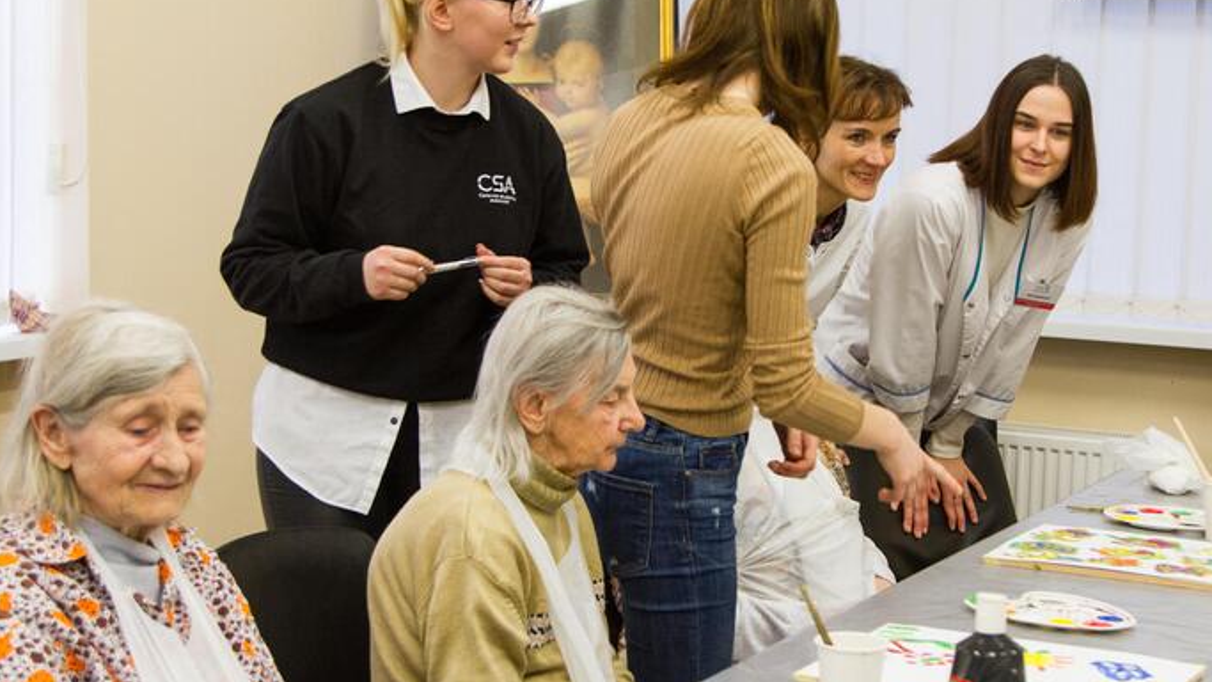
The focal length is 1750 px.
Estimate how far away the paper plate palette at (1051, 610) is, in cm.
214.8
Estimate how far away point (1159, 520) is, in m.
2.811
